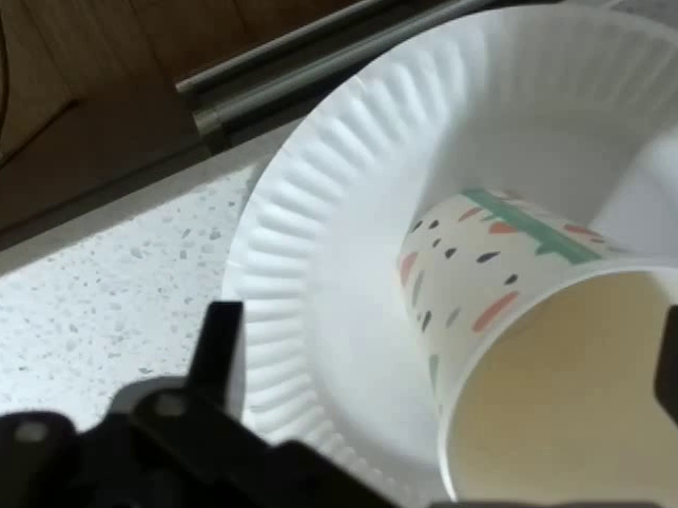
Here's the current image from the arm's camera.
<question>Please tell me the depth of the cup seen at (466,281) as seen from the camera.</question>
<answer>about 8.1 in</answer>
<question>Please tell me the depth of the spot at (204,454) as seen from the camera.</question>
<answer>about 4.0 in</answer>
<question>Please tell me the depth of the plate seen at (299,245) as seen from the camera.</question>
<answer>about 10.9 in</answer>
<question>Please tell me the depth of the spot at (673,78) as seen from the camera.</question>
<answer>about 10.5 in</answer>
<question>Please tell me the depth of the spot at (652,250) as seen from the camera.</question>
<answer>about 11.8 in</answer>
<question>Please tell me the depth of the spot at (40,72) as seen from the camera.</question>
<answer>about 42.0 in</answer>
